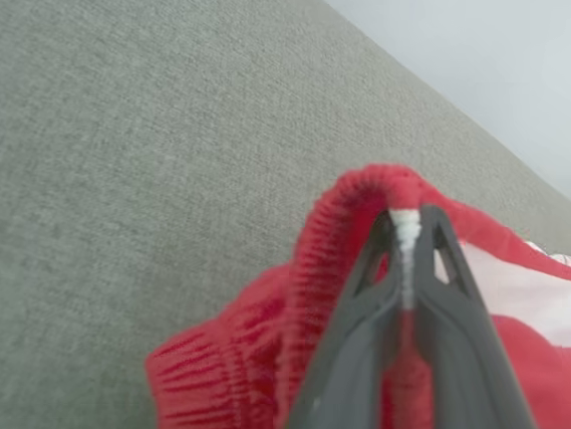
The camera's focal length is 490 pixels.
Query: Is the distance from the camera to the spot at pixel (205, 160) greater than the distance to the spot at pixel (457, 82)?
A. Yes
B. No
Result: B.
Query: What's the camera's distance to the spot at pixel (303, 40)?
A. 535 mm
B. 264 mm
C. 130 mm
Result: B.
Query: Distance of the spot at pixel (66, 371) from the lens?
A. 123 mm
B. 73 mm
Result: A.
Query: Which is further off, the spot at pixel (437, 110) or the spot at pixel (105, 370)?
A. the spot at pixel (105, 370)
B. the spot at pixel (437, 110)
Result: B.
